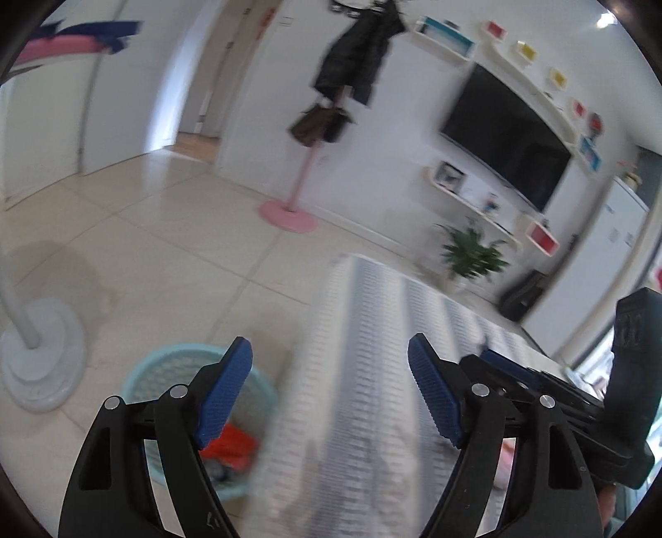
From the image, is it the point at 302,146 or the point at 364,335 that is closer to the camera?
the point at 364,335

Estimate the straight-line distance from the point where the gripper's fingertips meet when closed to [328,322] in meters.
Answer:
0.258

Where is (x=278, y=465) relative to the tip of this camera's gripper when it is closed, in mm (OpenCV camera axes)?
(-50, 147, 58)

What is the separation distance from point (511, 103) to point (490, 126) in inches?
10.93

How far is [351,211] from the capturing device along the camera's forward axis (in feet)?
5.710

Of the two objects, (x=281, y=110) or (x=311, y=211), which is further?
(x=311, y=211)

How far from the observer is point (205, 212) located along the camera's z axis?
4.088 feet

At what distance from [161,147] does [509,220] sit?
3.063 metres

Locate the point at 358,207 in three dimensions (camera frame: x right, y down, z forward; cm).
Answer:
(19.1, -45.9, 172.0)

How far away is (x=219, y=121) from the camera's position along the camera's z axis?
8.250ft

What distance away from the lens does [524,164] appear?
130.0 centimetres

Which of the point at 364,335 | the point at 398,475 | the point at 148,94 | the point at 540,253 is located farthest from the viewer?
the point at 540,253

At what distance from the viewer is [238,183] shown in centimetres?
171.5

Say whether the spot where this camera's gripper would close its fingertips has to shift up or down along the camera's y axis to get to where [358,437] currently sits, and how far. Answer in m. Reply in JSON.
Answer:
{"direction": "down", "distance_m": 0.146}

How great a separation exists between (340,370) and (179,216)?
119.4 centimetres

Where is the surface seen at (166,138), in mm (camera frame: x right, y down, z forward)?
(-1551, -1284, 1785)

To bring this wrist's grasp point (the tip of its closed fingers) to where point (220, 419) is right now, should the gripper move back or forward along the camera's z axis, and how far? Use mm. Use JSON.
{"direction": "back", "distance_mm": 57}

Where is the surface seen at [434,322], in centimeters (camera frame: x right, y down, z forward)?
(22.0, 10.2, 50.5)

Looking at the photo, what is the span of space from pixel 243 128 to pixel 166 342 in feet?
4.958

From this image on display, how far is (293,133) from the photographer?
117.9 cm

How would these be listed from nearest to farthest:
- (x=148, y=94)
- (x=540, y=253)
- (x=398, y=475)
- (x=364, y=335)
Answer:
(x=398, y=475)
(x=364, y=335)
(x=148, y=94)
(x=540, y=253)

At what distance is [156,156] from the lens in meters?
1.592

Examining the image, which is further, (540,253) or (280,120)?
(540,253)

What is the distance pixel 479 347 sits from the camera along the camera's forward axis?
499mm

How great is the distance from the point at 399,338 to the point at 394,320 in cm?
4.3

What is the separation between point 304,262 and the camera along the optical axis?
1.245m

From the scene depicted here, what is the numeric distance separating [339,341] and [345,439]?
146 millimetres
